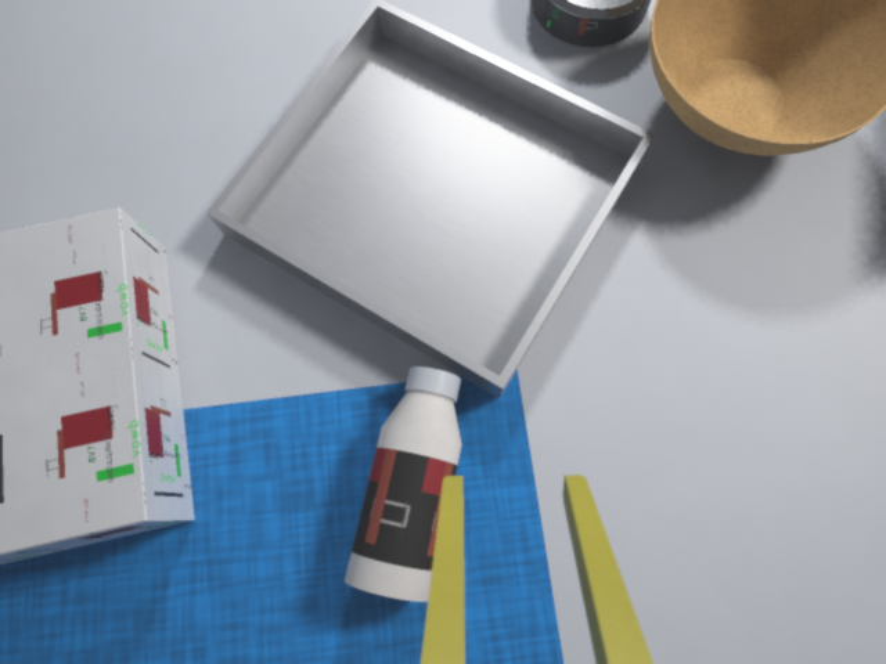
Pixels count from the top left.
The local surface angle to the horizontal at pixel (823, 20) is 55 degrees.
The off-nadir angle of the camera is 16 degrees.
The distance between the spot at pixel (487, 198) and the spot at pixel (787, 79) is 22.2 cm.
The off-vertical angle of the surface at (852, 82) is 35 degrees.
